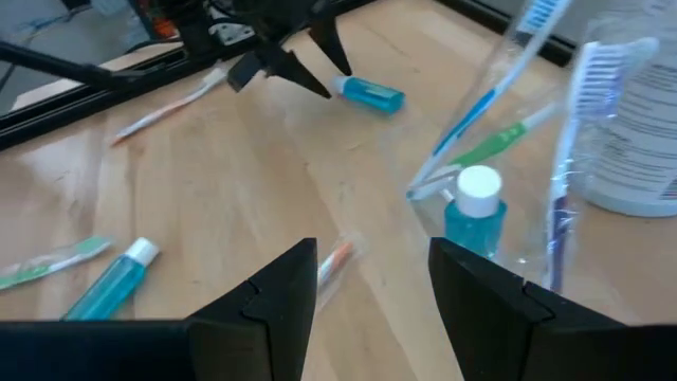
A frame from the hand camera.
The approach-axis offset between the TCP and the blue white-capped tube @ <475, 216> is 8 centimeters.
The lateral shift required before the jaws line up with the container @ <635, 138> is 17 centimeters to the right.
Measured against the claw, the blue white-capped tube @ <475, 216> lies right.
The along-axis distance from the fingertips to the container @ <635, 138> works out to 11 centimeters.
